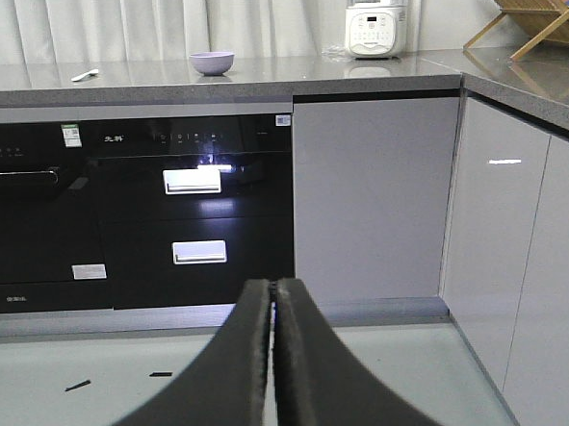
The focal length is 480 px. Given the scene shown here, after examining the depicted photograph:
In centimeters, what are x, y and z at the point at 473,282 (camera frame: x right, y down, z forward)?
(50.5, 18.6, 131.7)

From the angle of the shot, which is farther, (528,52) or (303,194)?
(528,52)

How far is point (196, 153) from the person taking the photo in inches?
51.21

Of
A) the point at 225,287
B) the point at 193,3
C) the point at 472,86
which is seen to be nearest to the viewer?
the point at 472,86

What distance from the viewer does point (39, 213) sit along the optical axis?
140.3 centimetres

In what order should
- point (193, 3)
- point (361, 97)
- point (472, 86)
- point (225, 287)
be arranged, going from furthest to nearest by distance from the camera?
point (193, 3)
point (225, 287)
point (361, 97)
point (472, 86)

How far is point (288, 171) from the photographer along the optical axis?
4.424ft

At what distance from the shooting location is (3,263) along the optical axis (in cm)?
146.8

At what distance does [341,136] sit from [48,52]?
125.1cm

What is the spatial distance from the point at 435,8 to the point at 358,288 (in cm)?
108.6

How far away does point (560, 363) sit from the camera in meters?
0.920

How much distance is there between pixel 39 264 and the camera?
1448mm

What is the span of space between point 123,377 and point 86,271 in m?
0.332

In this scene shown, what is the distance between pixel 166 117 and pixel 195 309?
0.626 meters

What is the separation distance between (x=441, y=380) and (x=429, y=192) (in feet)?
1.714

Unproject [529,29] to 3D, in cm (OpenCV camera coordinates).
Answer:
(84.0, -63.4, 166.4)

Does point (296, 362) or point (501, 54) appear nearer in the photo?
point (296, 362)

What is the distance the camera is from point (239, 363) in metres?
0.078

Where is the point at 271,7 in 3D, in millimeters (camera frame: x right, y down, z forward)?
(-47, -778, 1796)

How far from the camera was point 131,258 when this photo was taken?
1447 millimetres

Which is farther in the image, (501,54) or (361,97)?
(501,54)

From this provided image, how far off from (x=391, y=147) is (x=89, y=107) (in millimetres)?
828

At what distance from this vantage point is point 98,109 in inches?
50.63
